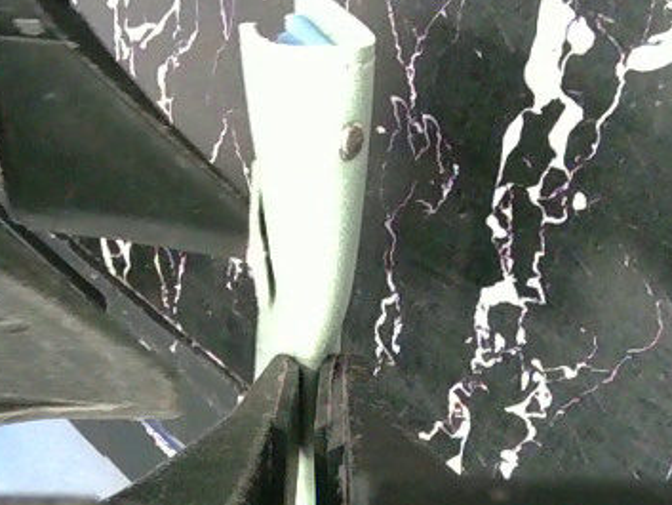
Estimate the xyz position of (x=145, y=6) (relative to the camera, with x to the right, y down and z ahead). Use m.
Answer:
(-0.079, -0.102, 0.318)

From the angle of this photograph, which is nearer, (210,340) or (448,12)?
(448,12)

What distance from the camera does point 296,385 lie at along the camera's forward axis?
0.14m

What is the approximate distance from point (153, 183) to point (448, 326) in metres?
0.10

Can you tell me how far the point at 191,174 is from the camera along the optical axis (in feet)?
0.67

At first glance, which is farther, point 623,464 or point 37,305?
point 623,464

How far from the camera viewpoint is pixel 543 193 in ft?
0.69

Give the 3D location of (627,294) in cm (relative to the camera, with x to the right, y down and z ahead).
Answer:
(7.9, 1.1, 20.1)

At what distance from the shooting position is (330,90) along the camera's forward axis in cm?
11.9

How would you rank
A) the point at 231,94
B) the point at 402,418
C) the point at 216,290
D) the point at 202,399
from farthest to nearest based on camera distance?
1. the point at 202,399
2. the point at 216,290
3. the point at 231,94
4. the point at 402,418

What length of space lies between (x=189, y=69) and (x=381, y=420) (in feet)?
0.78

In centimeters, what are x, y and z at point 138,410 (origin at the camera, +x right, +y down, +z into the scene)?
(-4.1, 3.3, 15.5)

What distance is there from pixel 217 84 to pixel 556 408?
0.578 ft

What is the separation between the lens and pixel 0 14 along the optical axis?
0.19 metres

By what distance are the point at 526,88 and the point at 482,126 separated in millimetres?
18

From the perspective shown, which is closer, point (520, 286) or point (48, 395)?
point (48, 395)

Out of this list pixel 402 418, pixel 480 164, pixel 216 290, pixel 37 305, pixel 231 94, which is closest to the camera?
pixel 37 305

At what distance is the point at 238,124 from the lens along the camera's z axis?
0.29 meters

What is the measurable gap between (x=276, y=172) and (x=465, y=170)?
11.2cm

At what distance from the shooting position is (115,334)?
0.15 m

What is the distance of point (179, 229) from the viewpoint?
212 mm

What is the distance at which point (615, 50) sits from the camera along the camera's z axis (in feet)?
0.62

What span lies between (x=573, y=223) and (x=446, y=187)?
0.04 meters
